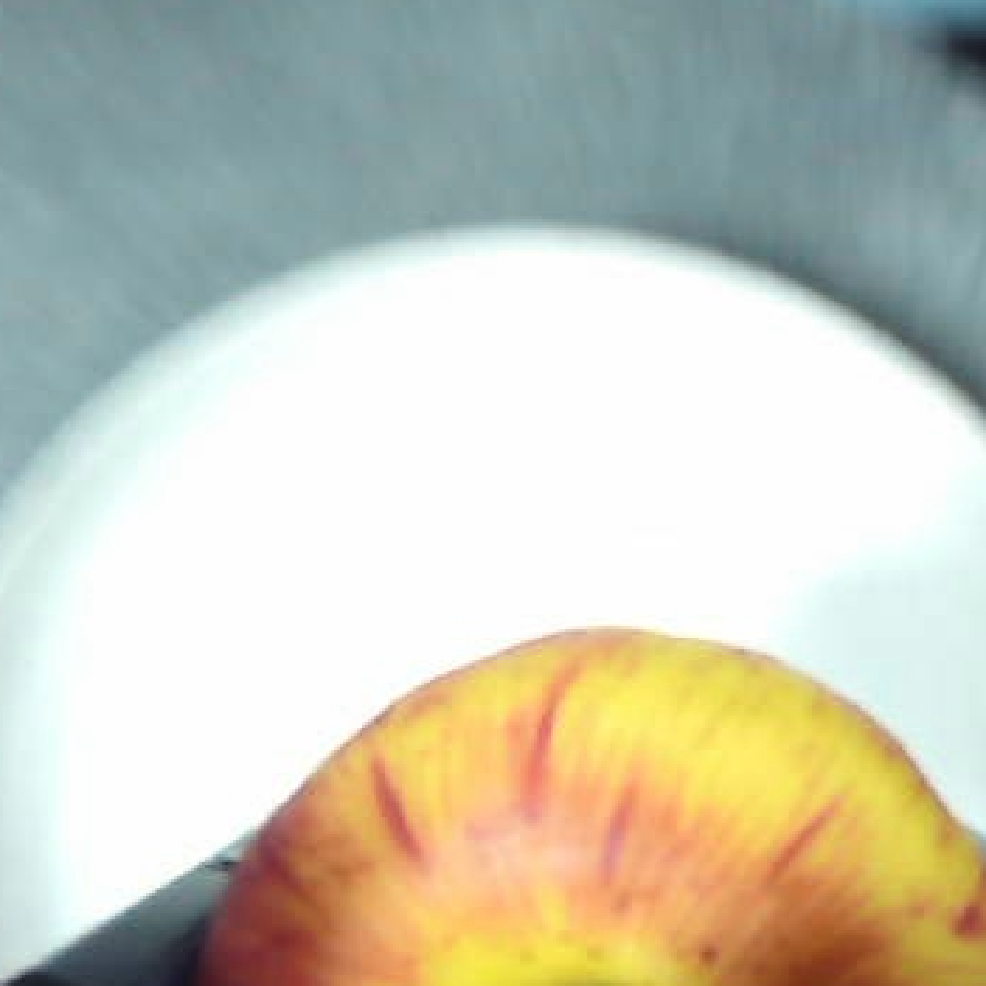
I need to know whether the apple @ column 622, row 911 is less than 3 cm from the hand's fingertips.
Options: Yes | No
No
